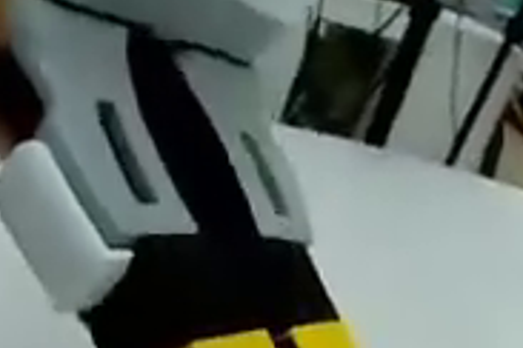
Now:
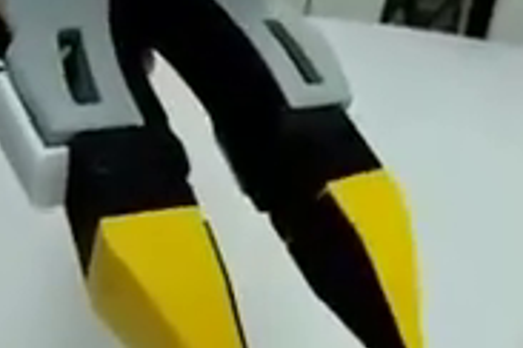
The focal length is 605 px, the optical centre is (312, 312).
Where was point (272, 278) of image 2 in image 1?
out of view
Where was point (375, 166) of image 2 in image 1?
moved
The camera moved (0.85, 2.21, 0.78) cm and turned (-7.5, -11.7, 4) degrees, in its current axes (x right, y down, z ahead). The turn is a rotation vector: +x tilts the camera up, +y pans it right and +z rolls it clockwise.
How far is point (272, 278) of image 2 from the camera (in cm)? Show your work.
Match in image 1: out of view, so can't triangulate
Estimated depth ≈ 27.6 cm
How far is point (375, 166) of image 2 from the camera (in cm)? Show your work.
Match in image 1: it moved, so can't triangulate
Estimated depth ≈ 13.9 cm
